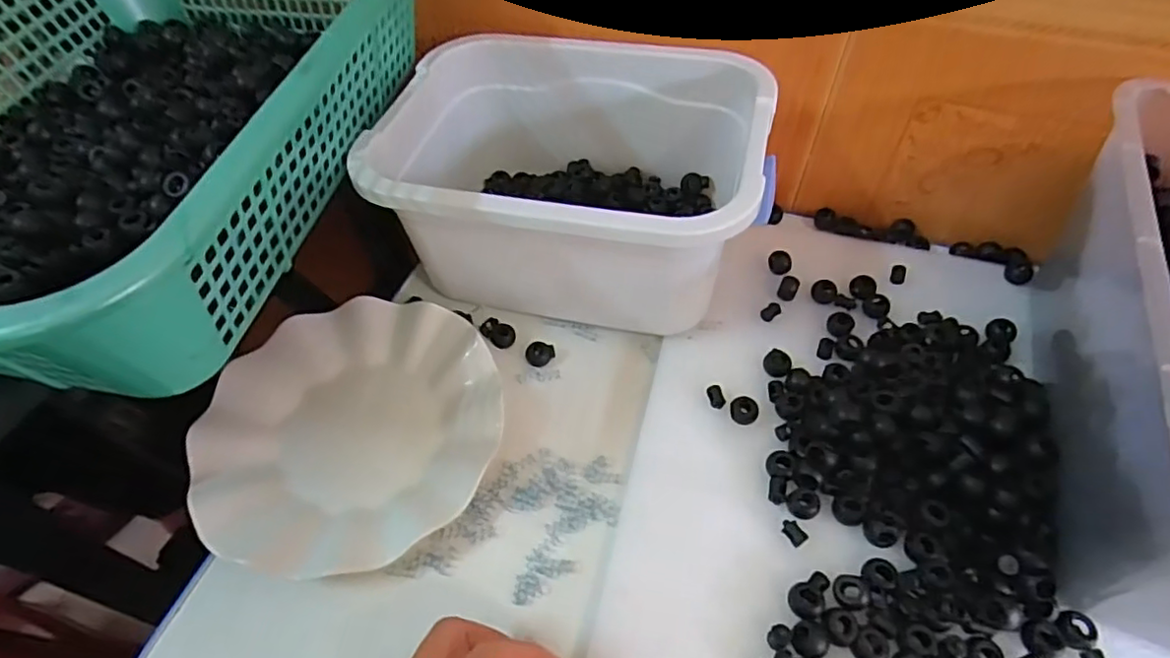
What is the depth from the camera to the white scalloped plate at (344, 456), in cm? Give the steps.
Edge pixels: (187, 438), (502, 438)
Actual span parallel to the image plane ≈ 19.3 cm
Apparent span = 502 − 187 = 315 px
Focal length ≈ 610 px
Depth = focal length × actual span / apparent span = 610 × 19.3 / 315 = 37.4 cm
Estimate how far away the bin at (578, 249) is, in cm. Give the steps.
Edge pixels: (353, 184), (766, 184)
Actual span parallel to the image plane ≈ 28.9 cm
Apparent span = 766 − 353 = 413 px
Depth = focal length × actual span / apparent span = 610 × 28.9 / 413 = 42.7 cm
